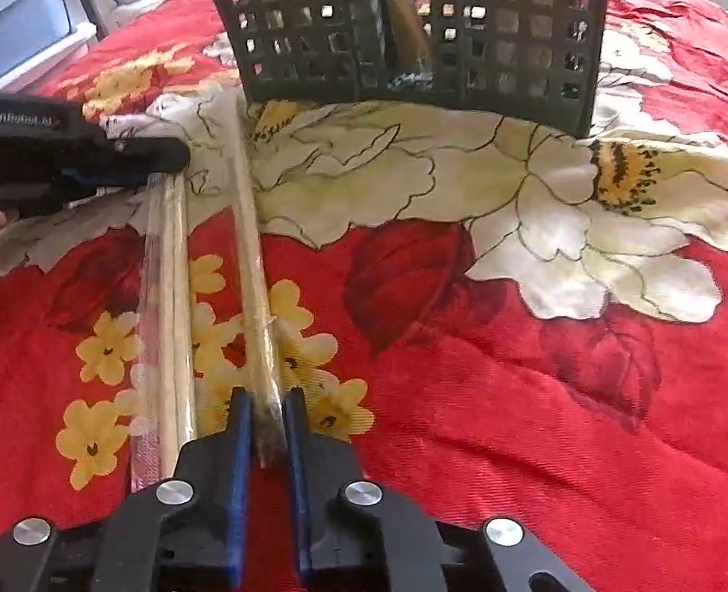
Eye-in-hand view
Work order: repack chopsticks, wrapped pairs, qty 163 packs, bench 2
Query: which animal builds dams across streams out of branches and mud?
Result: the beaver
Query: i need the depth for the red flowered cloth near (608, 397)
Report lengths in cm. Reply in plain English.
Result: The depth of the red flowered cloth near (608, 397) is 11.4 centimetres.
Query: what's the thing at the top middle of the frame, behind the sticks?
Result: a dark slotted plastic basket
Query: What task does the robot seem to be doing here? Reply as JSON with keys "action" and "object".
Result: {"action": "picking up", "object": "wrapped wooden sticks"}
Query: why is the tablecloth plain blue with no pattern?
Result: It isn't plain blue; it's red with white and yellow flowers.
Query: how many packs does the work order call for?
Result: 163 packs
